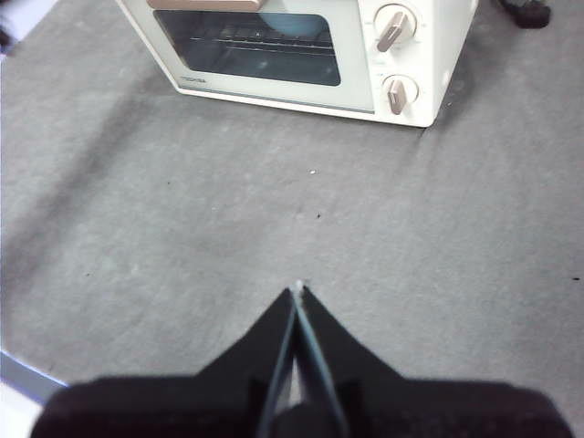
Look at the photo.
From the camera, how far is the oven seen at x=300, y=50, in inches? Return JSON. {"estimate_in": 17.1}
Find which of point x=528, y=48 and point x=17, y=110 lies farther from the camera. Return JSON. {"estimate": "point x=17, y=110"}
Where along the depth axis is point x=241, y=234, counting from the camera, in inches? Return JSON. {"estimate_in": 18.7}
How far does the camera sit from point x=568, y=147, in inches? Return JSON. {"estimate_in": 16.7}
